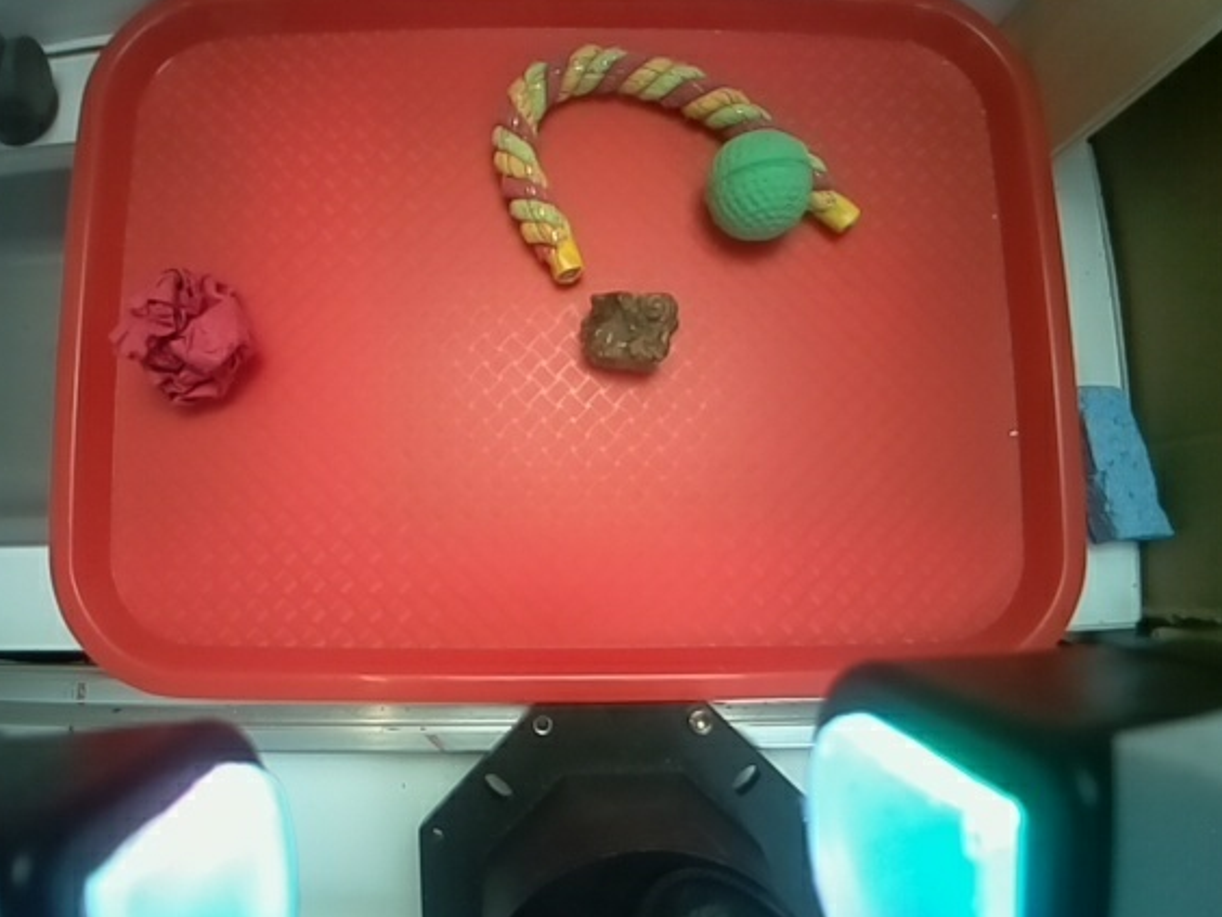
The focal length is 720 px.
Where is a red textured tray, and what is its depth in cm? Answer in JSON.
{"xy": [549, 551], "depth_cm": 29.1}
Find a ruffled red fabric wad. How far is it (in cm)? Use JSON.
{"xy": [187, 337], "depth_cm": 26.3}
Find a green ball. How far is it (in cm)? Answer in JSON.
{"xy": [755, 183], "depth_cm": 26.8}
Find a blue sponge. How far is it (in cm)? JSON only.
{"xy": [1123, 462], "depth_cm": 28.6}
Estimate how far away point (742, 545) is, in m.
0.292
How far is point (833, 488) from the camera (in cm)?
29.4
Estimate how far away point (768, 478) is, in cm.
29.4
